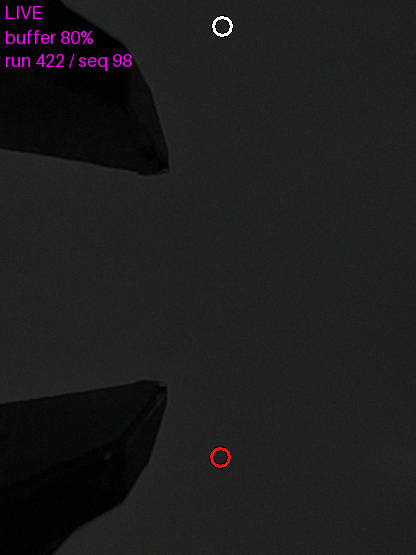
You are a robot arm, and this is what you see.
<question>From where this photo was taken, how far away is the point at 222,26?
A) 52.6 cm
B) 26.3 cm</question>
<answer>B) 26.3 cm</answer>
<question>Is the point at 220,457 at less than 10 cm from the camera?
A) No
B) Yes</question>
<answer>A) No</answer>
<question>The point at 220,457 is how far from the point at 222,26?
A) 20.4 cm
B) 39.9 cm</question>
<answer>A) 20.4 cm</answer>
